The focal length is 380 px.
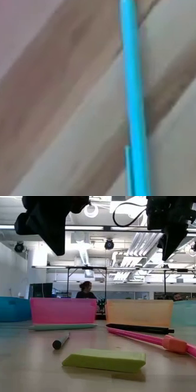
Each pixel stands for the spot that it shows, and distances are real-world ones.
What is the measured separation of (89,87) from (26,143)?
0.049m

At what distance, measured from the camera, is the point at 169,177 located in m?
0.224

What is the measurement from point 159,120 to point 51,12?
0.089m

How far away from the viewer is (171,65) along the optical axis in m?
0.229

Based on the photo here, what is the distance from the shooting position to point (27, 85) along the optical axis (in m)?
0.245

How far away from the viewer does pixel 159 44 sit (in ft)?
0.761

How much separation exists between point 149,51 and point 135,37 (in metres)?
0.011

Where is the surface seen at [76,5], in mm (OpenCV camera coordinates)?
(-11, -53, 244)

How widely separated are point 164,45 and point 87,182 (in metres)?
0.093

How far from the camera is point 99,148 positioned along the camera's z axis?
23.4 cm

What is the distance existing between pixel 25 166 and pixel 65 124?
0.034 m

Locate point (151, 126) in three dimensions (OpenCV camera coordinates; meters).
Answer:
(0.031, 0.017, 0.229)

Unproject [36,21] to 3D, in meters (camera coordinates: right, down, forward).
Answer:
(-0.033, -0.043, 0.248)

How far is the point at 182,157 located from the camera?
223 mm

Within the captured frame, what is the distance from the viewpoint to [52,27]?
0.805 ft

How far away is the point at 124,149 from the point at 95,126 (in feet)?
0.071

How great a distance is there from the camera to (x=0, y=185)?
0.244m

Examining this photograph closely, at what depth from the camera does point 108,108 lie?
0.235 meters
